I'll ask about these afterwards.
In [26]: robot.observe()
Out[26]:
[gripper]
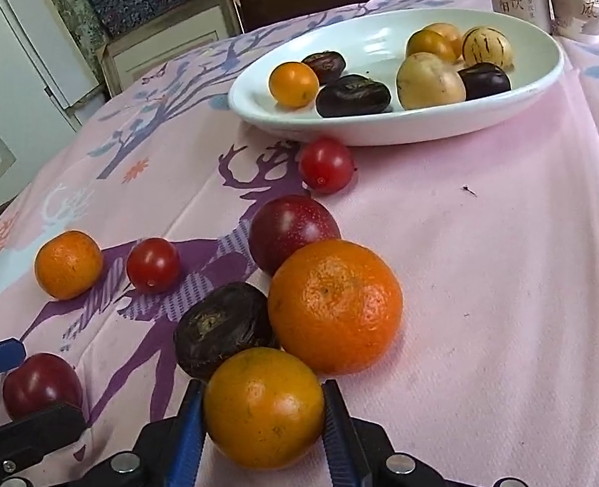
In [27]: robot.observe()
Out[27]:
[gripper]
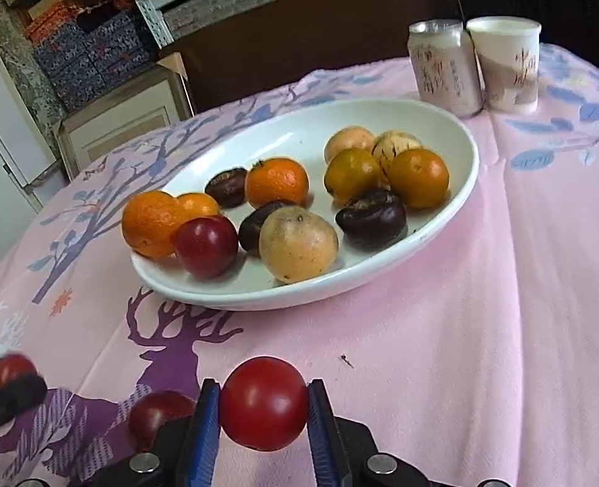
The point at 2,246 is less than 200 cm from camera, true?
yes
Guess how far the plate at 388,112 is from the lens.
around 32.4 cm
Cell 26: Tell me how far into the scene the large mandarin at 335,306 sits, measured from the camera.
around 11.3 cm
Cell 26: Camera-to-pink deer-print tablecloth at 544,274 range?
around 13.1 cm
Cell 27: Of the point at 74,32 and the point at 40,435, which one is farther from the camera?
the point at 74,32
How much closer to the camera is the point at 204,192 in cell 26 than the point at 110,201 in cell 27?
19.7 cm
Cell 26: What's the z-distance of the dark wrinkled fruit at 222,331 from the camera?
around 13.6 cm
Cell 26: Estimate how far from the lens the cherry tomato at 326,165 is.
around 19.3 cm
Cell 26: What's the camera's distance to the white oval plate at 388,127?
around 18.3 cm
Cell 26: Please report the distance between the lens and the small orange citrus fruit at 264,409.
around 9.6 cm
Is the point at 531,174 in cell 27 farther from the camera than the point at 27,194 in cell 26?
no
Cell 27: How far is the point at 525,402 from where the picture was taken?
around 12.7 cm
